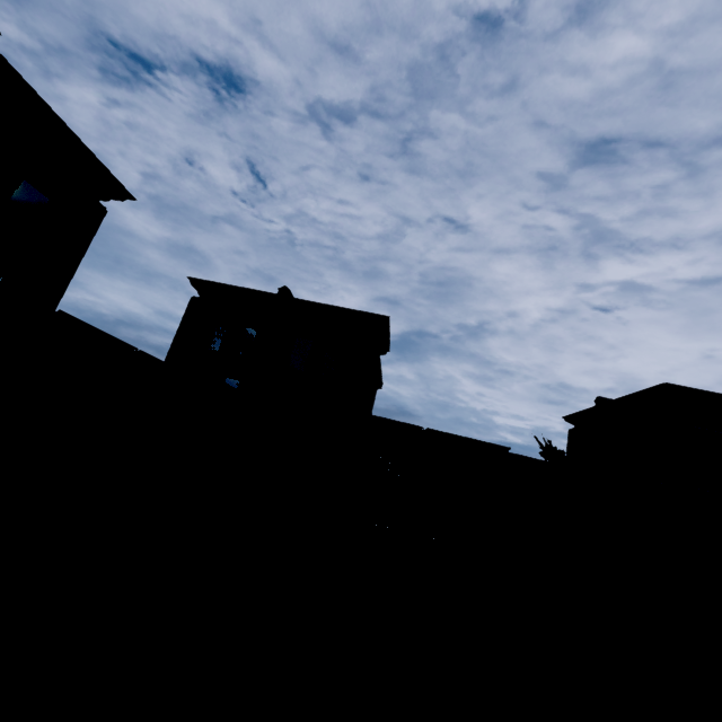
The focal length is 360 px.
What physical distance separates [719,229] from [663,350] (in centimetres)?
2578

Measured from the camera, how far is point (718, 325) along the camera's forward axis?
7369 centimetres

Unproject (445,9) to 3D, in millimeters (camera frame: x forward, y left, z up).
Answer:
(77750, -18101, 75685)

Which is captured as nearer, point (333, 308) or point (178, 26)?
point (333, 308)

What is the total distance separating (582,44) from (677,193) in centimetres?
3664

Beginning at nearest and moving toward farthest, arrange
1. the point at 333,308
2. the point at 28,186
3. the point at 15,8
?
the point at 28,186
the point at 333,308
the point at 15,8

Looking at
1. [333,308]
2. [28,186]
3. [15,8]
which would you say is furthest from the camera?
[15,8]

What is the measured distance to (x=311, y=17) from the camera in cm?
7969

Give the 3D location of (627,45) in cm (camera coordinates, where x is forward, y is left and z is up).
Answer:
(7269, -5372, 6349)

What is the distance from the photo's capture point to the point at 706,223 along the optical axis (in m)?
73.9

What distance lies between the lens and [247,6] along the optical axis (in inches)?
3073

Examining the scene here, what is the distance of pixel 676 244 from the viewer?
76438mm

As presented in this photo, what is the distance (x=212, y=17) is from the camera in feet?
257

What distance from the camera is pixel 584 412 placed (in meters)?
26.2

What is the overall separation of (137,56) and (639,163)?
110 meters

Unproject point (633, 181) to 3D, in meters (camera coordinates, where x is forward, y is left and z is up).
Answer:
(77.69, -58.63, 38.72)

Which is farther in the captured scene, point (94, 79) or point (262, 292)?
point (94, 79)

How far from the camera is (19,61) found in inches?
2852

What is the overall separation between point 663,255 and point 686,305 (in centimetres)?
1152

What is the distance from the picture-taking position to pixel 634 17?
71062 millimetres

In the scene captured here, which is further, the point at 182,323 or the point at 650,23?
the point at 650,23

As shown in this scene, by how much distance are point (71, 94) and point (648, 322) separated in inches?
5245

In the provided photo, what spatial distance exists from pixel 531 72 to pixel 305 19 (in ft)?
168
